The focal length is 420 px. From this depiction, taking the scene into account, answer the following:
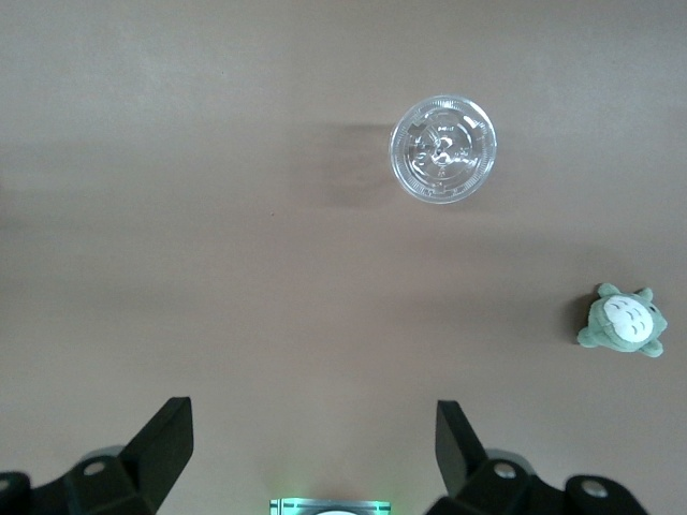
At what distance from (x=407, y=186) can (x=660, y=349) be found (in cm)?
42.3

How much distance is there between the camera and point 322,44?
48.5 cm

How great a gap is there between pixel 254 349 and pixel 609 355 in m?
0.52

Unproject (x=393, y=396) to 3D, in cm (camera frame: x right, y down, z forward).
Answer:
(7.0, 20.5, 61.8)

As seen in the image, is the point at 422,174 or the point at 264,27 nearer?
the point at 422,174

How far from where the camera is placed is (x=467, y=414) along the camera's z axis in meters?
0.63

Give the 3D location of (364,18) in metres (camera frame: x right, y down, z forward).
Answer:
(0.021, -0.280, 0.479)

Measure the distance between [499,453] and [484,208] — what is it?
389mm

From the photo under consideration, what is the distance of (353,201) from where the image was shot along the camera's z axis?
1.761ft

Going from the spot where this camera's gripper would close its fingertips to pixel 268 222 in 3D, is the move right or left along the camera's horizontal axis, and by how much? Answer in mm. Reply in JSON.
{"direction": "left", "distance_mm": 90}

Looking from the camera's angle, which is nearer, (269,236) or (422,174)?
(422,174)

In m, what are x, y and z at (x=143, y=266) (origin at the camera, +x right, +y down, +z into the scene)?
(-0.272, 0.010, 0.554)

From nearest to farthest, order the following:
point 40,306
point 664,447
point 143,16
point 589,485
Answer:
point 589,485
point 143,16
point 40,306
point 664,447

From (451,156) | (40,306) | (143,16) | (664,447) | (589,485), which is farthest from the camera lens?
(664,447)

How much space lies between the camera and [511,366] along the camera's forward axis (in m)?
0.61

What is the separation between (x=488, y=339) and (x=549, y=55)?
377 mm

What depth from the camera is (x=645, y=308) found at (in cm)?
53.6

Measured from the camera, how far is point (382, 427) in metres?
0.63

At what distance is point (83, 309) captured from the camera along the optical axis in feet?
1.87

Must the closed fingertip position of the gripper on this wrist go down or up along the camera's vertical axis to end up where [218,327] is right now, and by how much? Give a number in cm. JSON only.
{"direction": "down", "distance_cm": 3.6}

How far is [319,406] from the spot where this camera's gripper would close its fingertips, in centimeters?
48.4

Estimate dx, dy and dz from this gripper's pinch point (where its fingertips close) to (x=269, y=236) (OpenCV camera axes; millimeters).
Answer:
(-89, -89, 383)

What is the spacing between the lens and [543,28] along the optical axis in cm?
48.6

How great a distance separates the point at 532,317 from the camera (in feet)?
1.93

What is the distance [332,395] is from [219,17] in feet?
1.69

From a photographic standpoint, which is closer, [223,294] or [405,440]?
[223,294]

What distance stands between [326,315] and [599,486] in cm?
49.3
